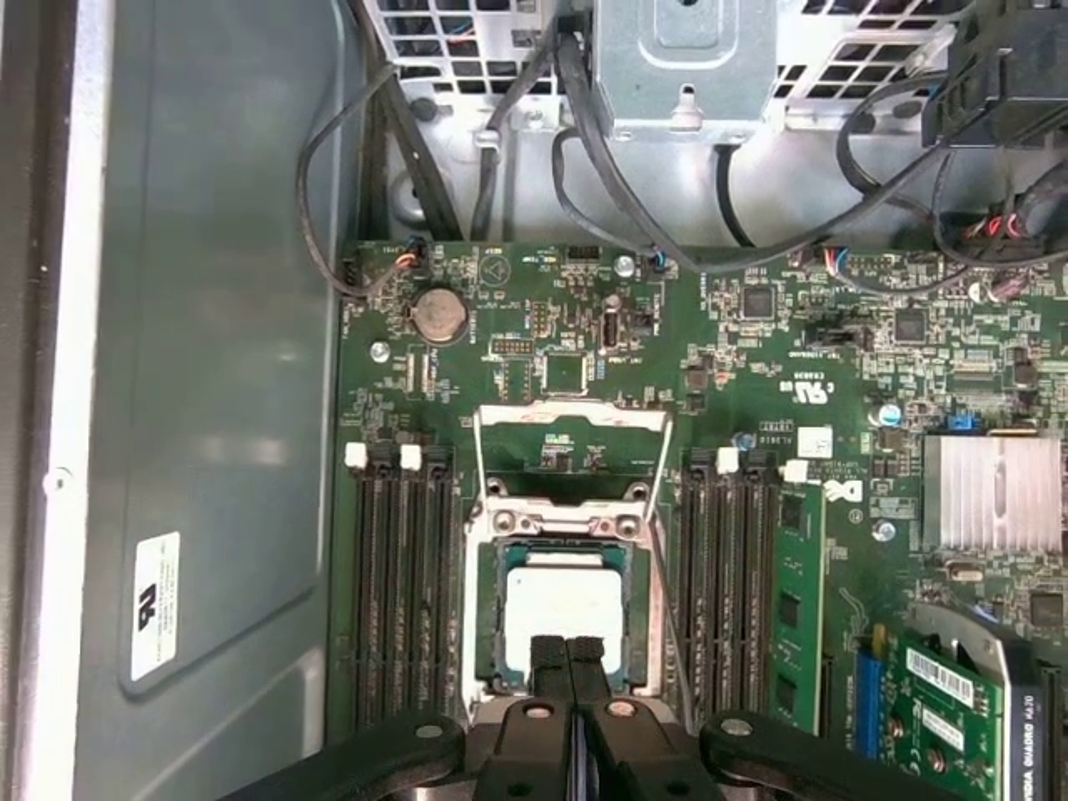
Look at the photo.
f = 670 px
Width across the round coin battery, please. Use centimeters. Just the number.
2.0
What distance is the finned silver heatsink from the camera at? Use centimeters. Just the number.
24.0
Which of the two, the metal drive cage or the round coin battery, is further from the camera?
round coin battery
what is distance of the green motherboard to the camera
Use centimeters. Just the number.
25.8
